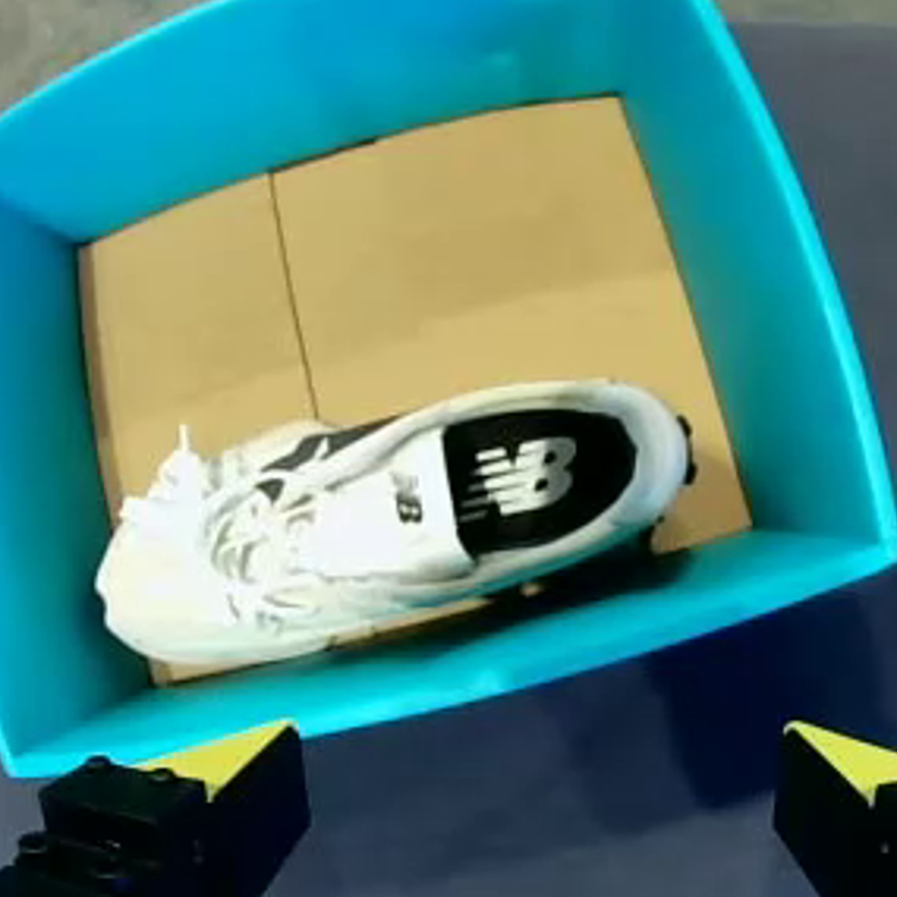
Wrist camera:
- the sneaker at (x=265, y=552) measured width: 7.0 centimeters
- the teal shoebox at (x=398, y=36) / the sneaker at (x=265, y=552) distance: 24.7 centimeters
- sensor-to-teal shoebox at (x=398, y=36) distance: 25.8 centimeters
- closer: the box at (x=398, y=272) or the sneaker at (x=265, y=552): the sneaker
